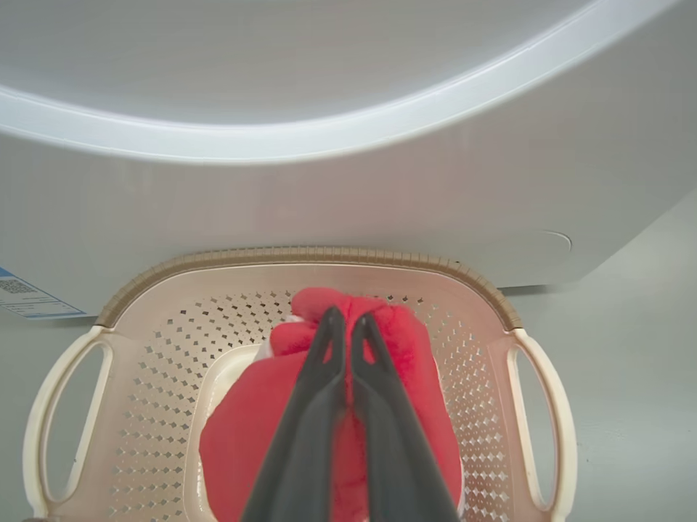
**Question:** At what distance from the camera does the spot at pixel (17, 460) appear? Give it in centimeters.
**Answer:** 28.7

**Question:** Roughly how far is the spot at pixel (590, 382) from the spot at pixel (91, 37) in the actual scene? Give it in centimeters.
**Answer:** 38.1

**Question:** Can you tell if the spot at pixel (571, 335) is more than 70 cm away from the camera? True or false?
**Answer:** False.

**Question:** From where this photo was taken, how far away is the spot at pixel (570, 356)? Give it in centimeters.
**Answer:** 29.6

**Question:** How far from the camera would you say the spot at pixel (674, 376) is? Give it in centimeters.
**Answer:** 31.3

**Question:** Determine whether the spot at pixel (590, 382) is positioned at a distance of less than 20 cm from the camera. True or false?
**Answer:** False.

